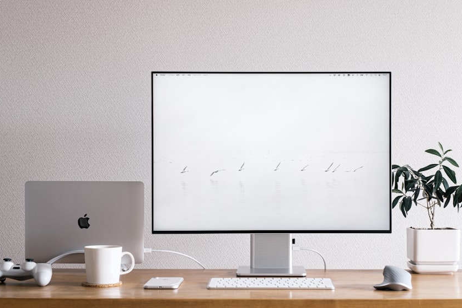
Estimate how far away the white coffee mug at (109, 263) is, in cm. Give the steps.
Edge pixels: (85, 263), (135, 263)
True span ≈ 13.3 cm
Apparent span = 135 - 85 = 50 px
Focal length ≈ 480 px
Depth = focal length * true span / apparent span = 480 * 13.3 / 50 = 127.7 cm
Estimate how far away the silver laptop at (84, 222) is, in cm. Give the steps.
Edge pixels: (24, 222), (144, 222)
True span ≈ 36.7 cm
Apparent span = 144 - 24 = 120 px
Depth = focal length * true span / apparent span = 480 * 36.7 / 120 = 146.8 cm
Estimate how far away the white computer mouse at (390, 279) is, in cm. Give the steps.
Edge pixels: (373, 286), (412, 288)
True span ≈ 10.0 cm
Apparent span = sqrt((412 - 373)^2 + (288 - 286)^2) = 39 px
Depth = focal length * true span / apparent span = 480 * 10.0 / 39 = 123.1 cm
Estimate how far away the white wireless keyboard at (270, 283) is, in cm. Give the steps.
Edge pixels: (207, 282), (332, 282)
True span ≈ 33.0 cm
Apparent span = 332 - 207 = 125 px
Depth = focal length * true span / apparent span = 480 * 33.0 / 125 = 126.7 cm
